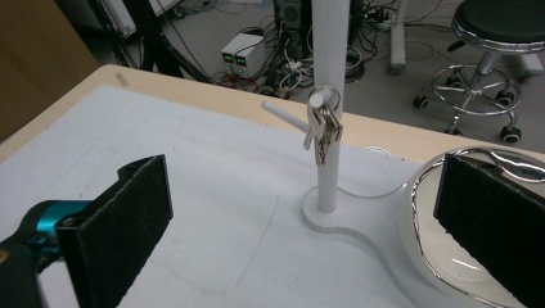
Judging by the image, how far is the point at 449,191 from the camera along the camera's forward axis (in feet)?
0.287

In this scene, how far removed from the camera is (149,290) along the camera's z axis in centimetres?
30.6

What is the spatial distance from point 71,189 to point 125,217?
439mm

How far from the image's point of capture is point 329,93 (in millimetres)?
178

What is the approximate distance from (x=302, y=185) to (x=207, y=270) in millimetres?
152

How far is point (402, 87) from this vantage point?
1.354 metres

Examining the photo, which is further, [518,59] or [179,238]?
[518,59]

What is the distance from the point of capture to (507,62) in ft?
4.543

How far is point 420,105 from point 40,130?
1.323 meters

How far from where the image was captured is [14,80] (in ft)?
5.025

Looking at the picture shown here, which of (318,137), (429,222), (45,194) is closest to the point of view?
(318,137)

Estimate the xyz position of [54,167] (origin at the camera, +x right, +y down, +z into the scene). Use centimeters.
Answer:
(-35.2, 2.2, 44.9)

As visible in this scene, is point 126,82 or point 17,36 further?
point 17,36

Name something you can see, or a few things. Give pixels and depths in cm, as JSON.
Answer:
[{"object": "bowl", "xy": [450, 256], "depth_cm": 27.3}]

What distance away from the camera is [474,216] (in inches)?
3.06

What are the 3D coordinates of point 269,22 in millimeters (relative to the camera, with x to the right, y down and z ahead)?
(-21, -938, 1988)

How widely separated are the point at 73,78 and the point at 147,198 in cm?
217.7

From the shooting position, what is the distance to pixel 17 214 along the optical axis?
399 mm
